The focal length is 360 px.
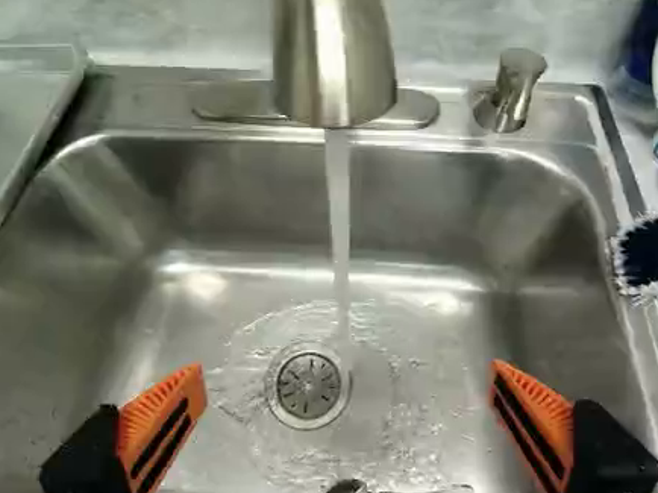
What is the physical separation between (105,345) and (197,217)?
195mm

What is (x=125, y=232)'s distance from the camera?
1.542 ft

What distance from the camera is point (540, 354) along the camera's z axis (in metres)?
0.364

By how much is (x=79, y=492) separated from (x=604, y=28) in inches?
21.16

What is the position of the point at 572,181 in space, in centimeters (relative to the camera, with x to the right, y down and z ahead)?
(22.8, -6.1, 33.5)

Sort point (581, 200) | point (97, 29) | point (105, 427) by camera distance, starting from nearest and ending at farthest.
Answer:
1. point (105, 427)
2. point (581, 200)
3. point (97, 29)

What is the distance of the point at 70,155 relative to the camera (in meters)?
0.391

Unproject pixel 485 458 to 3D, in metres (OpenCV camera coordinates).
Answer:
(0.182, 0.245, 0.383)

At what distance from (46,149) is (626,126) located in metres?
0.587

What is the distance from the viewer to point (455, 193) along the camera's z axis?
0.395 m

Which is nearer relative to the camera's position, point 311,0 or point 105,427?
point 105,427

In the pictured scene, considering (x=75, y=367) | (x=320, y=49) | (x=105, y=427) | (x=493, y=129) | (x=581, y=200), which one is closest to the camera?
(x=105, y=427)

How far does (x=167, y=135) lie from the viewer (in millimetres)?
395

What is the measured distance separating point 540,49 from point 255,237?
396mm

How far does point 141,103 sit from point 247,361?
32.4cm

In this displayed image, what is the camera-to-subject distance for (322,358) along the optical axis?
46.4 cm

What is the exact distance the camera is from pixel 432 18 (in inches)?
15.50

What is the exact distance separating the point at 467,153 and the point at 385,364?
0.874ft

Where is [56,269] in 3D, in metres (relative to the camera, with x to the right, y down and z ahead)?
(-0.282, 0.025, 0.385)

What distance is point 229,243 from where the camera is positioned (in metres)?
0.509

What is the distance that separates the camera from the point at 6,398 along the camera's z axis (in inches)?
12.72

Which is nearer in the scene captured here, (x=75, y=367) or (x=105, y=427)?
(x=105, y=427)
